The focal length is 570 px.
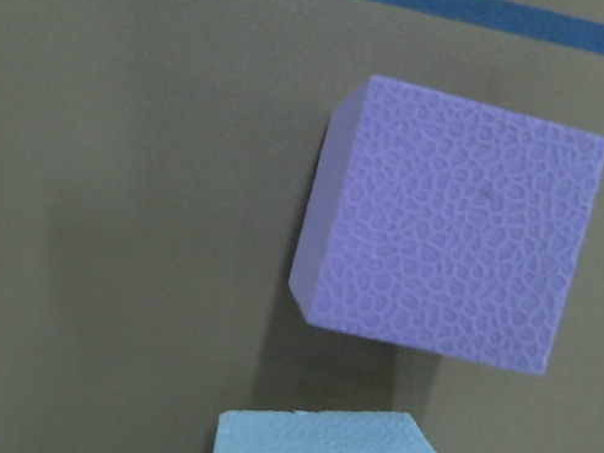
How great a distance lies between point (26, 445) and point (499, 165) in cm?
17.5

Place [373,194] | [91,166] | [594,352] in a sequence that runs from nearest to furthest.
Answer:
1. [373,194]
2. [91,166]
3. [594,352]

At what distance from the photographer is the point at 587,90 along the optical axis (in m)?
0.200

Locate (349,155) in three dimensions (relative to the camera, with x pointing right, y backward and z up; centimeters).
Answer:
(1.1, -13.3, 1.7)

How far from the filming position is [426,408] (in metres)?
0.203

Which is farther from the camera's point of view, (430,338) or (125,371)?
(125,371)

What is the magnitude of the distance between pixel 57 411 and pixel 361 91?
14.6 centimetres

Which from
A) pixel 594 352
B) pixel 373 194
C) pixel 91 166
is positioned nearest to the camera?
pixel 373 194

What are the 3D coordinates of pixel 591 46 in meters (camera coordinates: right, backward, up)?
(0.099, -0.199, 0.062)

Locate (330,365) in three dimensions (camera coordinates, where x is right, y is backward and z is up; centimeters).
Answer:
(1.0, -19.8, -4.9)

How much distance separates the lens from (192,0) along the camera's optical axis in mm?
184

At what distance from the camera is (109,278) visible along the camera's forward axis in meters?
0.188

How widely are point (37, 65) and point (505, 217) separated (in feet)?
0.489

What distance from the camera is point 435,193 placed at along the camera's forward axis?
0.442ft

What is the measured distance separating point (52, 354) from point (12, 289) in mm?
25

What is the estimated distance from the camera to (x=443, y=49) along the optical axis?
194 mm

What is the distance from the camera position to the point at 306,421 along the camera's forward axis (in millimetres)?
165

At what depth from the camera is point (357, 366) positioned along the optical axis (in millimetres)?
199

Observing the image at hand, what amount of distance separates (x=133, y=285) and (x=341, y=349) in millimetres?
75

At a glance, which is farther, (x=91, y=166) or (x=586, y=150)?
(x=91, y=166)

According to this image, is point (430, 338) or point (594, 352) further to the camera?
point (594, 352)

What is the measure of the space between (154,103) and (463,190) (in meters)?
0.105

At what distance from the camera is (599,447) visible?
21.1 cm
